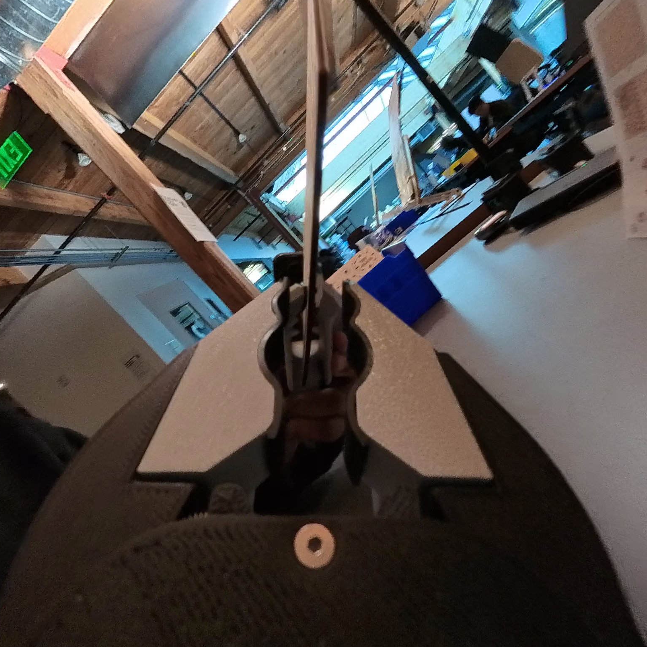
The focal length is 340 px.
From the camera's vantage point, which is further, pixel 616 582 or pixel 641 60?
pixel 641 60

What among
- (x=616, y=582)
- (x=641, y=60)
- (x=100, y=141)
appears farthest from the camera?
(x=100, y=141)

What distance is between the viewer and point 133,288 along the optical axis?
15.016 feet

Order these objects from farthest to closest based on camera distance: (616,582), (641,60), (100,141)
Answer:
1. (100,141)
2. (641,60)
3. (616,582)

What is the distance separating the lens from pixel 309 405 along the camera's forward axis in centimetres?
25.7

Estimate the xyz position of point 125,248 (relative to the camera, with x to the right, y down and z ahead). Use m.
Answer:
(-2.674, -1.028, 4.481)

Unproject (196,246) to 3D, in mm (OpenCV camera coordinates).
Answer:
(-761, -463, 1984)

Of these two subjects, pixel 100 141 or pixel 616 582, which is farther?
pixel 100 141

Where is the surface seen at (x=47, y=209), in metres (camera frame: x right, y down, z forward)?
(-2.699, -1.115, 3.209)

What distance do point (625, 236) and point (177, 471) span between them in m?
0.370

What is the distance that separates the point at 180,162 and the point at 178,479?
17.797 feet

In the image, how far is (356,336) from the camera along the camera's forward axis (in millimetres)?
103

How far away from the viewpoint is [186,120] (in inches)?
160.12

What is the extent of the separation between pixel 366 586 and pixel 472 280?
1.581 ft

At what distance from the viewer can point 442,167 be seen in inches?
181.26

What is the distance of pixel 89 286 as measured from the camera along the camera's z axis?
4.001m

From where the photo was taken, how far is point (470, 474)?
65 mm

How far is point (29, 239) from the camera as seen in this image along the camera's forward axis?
3.733 m

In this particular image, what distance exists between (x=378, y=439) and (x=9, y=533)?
382 millimetres

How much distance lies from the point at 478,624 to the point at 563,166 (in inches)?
26.07

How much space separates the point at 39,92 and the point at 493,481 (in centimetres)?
279.4

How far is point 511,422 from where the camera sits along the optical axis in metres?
0.075
